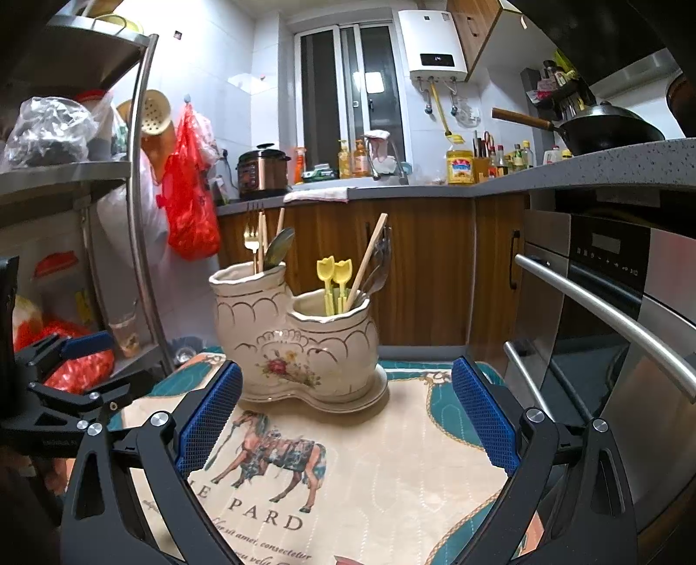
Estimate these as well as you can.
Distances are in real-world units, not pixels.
what is distance between point x=370, y=485 and point x=160, y=240 -> Measured point to point, point x=370, y=485 and point x=160, y=240 are 36.6 inches apart.
Judging from the image, how far is point x=354, y=211 from point x=496, y=327? -> The actual distance between point x=354, y=211 and point x=496, y=327 is close to 27.1 inches.
Range to point x=370, y=485? -> In camera coordinates, point x=370, y=485 has a depth of 6.8 inches.
What's the z-distance of point x=290, y=165 from the camera? -> Point x=290, y=165 lies at roughly 64.6 inches from the camera.
What's the depth of point x=387, y=398 in this frame? -> The camera is separated from point x=387, y=398 by 10.9 inches.
